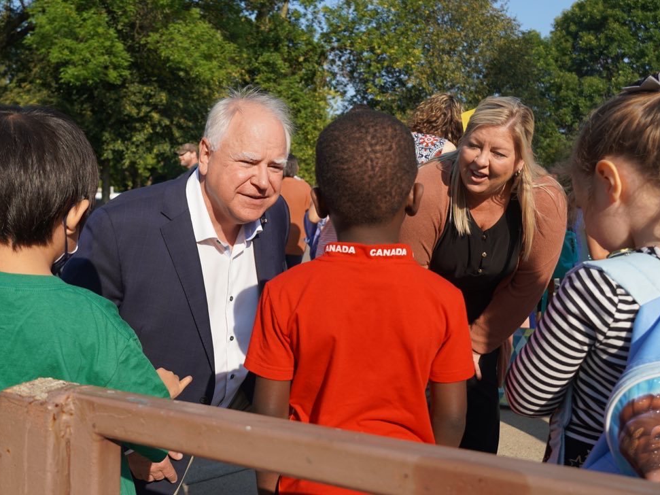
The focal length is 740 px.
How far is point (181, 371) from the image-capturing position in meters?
2.57

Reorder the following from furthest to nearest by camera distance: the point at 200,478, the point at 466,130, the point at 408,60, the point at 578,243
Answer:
1. the point at 408,60
2. the point at 578,243
3. the point at 200,478
4. the point at 466,130

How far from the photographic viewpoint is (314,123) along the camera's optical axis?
24.5m

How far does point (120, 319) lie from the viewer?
1.82 m

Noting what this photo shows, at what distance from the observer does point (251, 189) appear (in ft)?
8.50

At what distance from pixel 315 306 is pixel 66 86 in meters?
20.4

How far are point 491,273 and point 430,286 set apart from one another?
134cm

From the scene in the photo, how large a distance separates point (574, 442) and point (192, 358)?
134 centimetres

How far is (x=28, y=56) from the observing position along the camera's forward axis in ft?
67.4

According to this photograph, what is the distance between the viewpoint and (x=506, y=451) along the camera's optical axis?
482 cm

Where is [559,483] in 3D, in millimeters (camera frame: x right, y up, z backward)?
(278, -285, -895)

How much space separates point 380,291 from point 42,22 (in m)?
17.9

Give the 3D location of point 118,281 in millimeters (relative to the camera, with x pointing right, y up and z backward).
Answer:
(-713, -116, -2506)

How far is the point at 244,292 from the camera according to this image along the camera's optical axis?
2743 millimetres

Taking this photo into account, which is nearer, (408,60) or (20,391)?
(20,391)

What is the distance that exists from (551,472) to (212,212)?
197 centimetres

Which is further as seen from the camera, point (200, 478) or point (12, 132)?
point (200, 478)

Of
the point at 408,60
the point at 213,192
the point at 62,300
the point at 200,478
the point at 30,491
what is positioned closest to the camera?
the point at 30,491

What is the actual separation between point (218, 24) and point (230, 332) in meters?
21.1

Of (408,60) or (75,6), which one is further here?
(408,60)

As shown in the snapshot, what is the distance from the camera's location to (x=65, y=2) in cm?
1826

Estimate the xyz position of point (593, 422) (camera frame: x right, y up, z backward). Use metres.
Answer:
(0.61, -0.40, -1.71)

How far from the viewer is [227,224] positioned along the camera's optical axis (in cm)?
273
